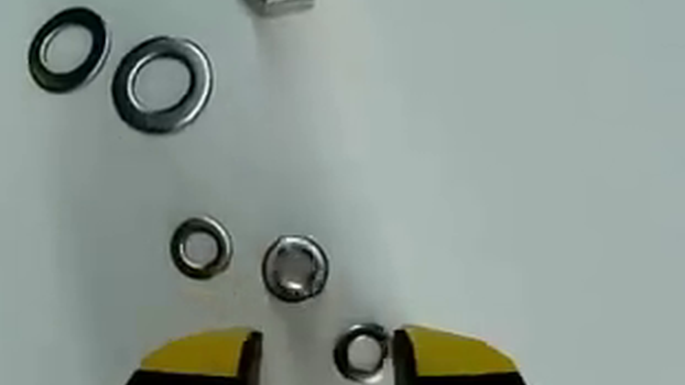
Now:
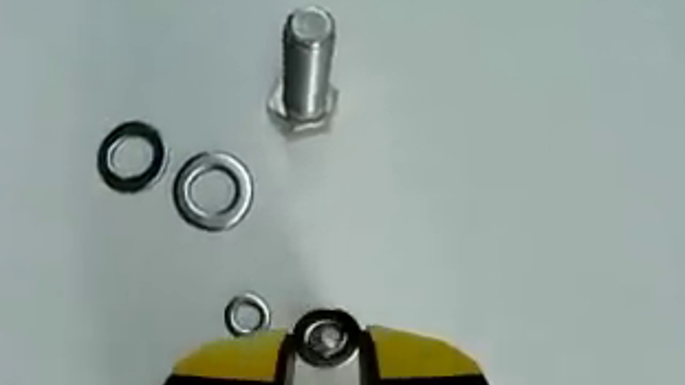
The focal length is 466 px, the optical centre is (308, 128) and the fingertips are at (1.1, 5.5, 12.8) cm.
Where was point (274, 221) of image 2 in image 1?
[237, 122]
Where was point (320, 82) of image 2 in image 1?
out of view
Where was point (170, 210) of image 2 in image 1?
[108, 109]
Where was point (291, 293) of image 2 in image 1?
[257, 218]
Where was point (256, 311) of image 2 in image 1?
[211, 240]
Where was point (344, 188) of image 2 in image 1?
[329, 79]
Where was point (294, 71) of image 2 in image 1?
out of view
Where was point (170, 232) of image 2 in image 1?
[108, 138]
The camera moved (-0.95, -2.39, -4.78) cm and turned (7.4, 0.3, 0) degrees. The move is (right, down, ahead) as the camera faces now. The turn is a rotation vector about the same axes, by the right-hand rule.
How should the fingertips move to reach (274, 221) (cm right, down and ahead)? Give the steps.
Same point in image 1: (237, 122)
Lens distortion: small
With the camera's turn undone = (237, 122) rotated by (-7.4, -0.3, 0) degrees = (234, 182)
Shift in x = 234 - 274 = -40 px
Pixels from centre = 234 - 308 = -74 px
Depth = (focal length × move right - pixels from centre × move ahead) / shift = (466 × (-0.95) - (-74) × (-4.78)) / (-40) = (-442.7 - 353.72) / (-40) = -796.42 / (-40) = 19.9 cm
Right of the camera = (x - centre x) × depth / focal length = (274 - 308) × 19.9 / 466 = -1.5 cm
Down from the camera = (y - centre y) × depth / focal length = (221 - 128) × 19.9 / 466 = 4.0 cm
Offset = (right, down, depth) - fingertips = (-1.5, 4.0, 19.9) - (1.1, 5.5, 12.8) = (-2.6, -1.5, 7.1) cm
If I closed now, would that point be between the fingertips? no
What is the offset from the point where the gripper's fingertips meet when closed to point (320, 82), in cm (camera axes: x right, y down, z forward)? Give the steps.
Same point in image 1: out of view, so can't triangulate
Depth ≈ 19.1 cm
Right of the camera = (x - centre x) × depth / focal length = (320 - 308) × 19.1 / 466 = 0.5 cm
Down from the camera = (y - centre y) × depth / focal length = (82 - 128) × 19.1 / 466 = -1.9 cm
Offset = (right, down, depth) - fingertips = (0.5, -1.9, 19.1) - (1.1, 5.5, 12.8) = (-0.6, -7.4, 6.3) cm
If I closed now, would that point be between the fingertips? no
